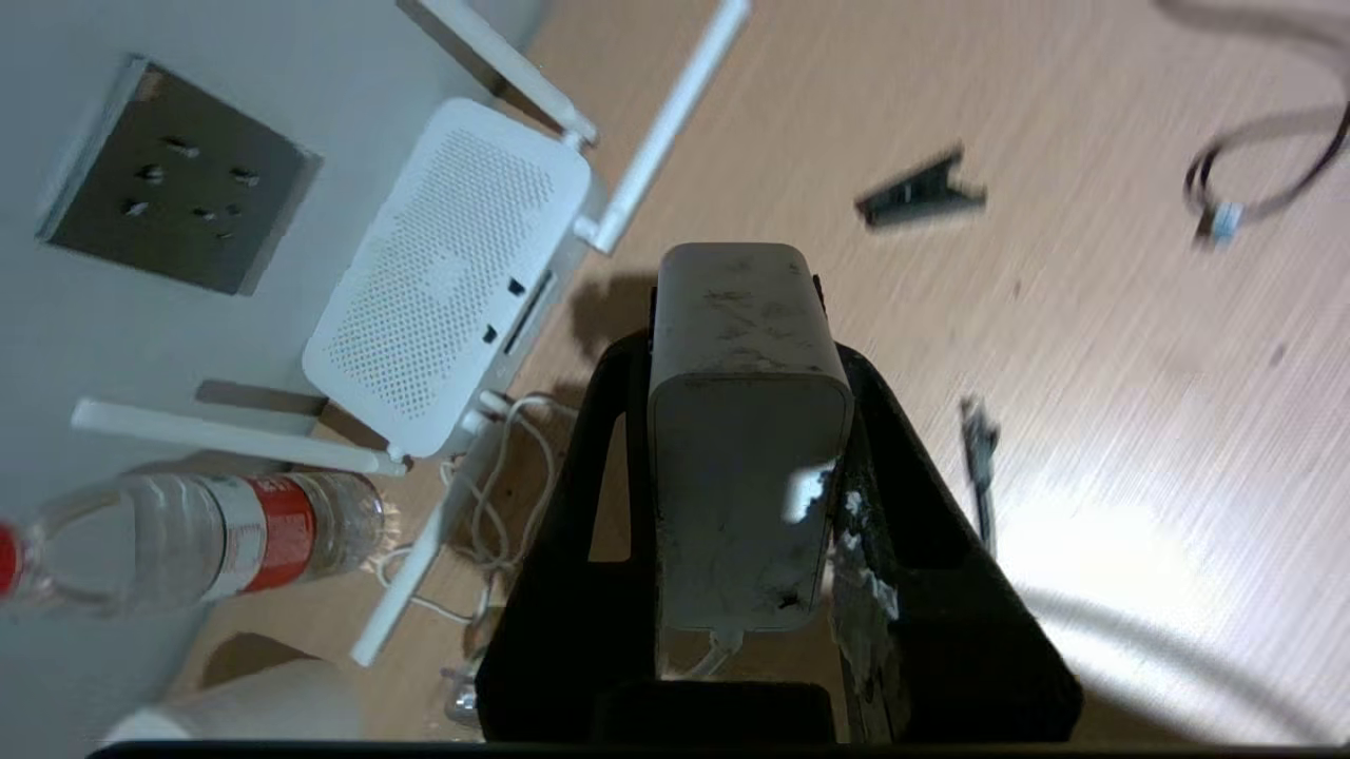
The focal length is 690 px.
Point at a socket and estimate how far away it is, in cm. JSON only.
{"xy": [185, 186], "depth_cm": 31.1}
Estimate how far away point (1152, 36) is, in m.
0.347
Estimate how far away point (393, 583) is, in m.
0.435
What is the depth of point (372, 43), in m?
0.366
